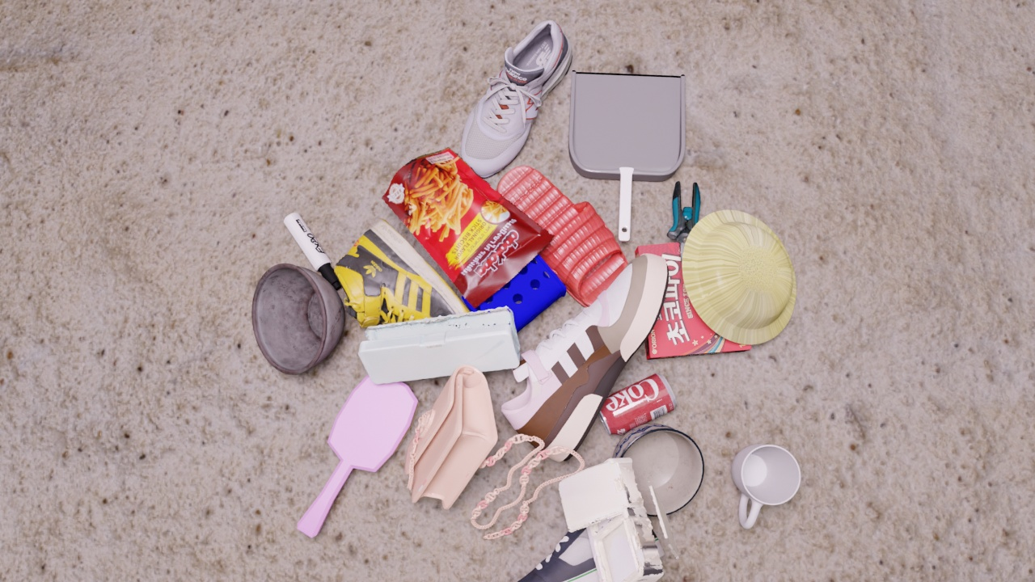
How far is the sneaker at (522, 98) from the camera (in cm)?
101.7
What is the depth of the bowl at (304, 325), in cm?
98.8
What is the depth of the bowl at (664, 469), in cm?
95.1
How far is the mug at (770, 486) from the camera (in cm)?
93.6
